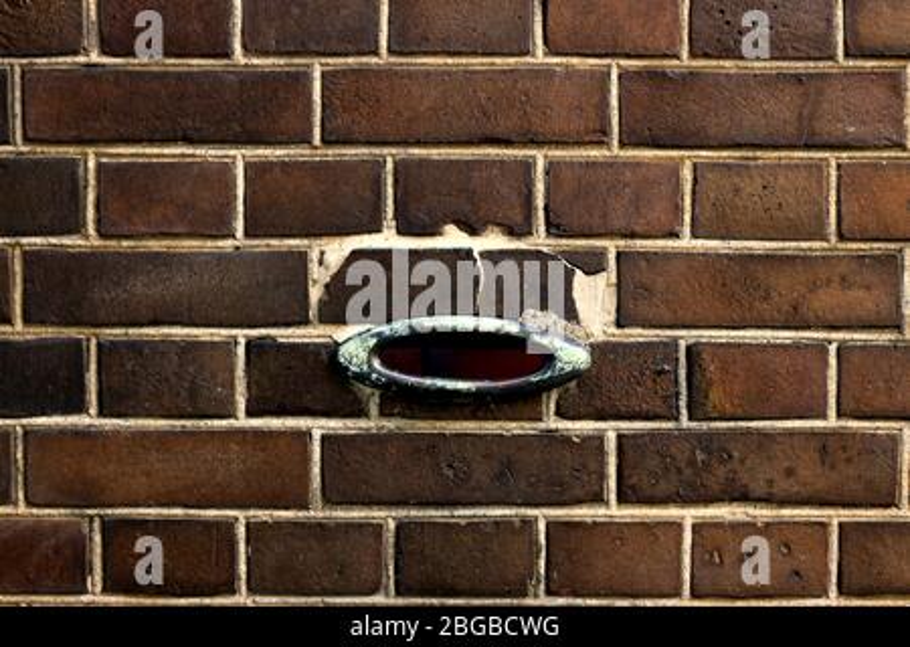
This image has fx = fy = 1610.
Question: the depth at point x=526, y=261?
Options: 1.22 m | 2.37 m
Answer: 1.22 m

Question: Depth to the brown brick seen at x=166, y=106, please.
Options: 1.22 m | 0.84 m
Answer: 1.22 m

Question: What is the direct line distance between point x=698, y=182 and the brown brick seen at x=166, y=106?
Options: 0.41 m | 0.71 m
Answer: 0.41 m

